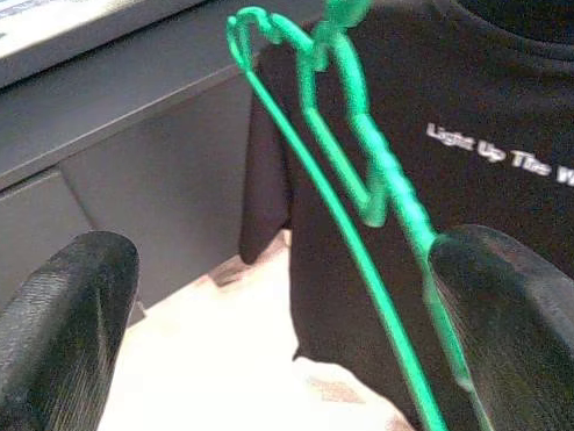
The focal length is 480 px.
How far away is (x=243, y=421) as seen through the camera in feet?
2.775

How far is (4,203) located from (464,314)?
1.674ft

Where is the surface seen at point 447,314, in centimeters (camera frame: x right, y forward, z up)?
(3.3, 9.9, -2.0)

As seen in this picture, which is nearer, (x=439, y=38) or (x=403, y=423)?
(x=439, y=38)

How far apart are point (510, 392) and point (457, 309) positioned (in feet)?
0.064

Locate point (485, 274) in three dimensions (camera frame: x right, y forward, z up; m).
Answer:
(0.033, 0.082, -0.010)

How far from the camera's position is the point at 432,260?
0.103 meters

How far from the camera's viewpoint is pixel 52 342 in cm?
6.0

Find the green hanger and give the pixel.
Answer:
[348,169]

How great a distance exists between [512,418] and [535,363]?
0.47 inches

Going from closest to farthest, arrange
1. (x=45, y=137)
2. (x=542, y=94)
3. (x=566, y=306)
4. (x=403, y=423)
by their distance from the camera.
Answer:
1. (x=566, y=306)
2. (x=542, y=94)
3. (x=45, y=137)
4. (x=403, y=423)

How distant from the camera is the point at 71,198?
0.523m

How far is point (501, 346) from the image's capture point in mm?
77

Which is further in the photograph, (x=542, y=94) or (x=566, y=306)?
(x=542, y=94)

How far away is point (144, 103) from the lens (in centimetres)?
53.0

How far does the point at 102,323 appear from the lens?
0.251ft

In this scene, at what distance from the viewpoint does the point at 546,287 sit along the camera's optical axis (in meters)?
0.071

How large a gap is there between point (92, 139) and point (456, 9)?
39.4 cm
